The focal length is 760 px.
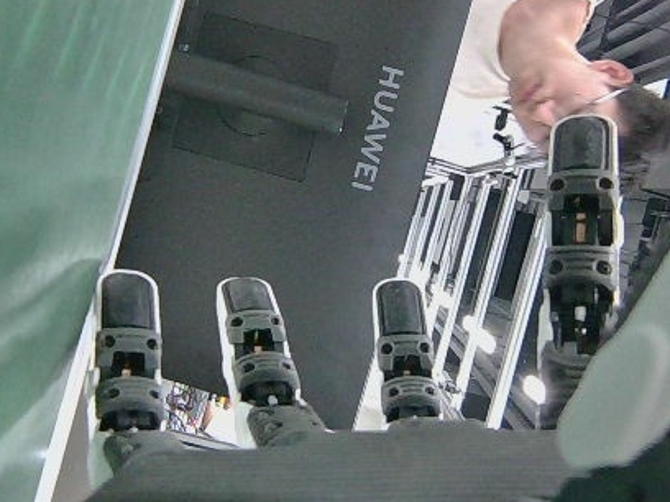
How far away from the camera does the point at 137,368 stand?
0.195 meters

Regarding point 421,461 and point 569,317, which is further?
point 569,317

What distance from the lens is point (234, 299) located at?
234 millimetres

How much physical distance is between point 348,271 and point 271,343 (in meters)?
0.450

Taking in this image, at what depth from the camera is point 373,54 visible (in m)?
0.648

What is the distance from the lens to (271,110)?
0.588 metres

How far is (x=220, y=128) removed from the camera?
0.663 metres

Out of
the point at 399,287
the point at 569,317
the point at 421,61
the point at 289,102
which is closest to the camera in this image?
the point at 569,317

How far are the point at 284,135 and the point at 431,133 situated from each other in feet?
0.414

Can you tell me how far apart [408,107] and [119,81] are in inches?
19.22

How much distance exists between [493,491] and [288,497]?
0.072ft

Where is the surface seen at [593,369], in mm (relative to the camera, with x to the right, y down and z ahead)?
(27, 12, 79)

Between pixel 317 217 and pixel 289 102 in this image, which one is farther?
pixel 317 217

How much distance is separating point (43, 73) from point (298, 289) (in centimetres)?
55.0

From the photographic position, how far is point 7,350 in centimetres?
15.4

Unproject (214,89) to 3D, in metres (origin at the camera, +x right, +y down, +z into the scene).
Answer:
(-0.092, -0.124, 0.580)

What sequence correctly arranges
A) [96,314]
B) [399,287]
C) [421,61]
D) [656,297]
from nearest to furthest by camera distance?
[656,297] < [96,314] < [399,287] < [421,61]

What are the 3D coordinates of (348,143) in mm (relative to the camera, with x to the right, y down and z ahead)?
(12, -93, 655)

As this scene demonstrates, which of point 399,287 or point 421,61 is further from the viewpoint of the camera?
point 421,61

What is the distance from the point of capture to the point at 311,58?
25.69 inches

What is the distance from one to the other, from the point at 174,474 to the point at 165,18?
0.159 m

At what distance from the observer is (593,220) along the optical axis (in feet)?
0.607

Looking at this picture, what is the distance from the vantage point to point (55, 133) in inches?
5.68
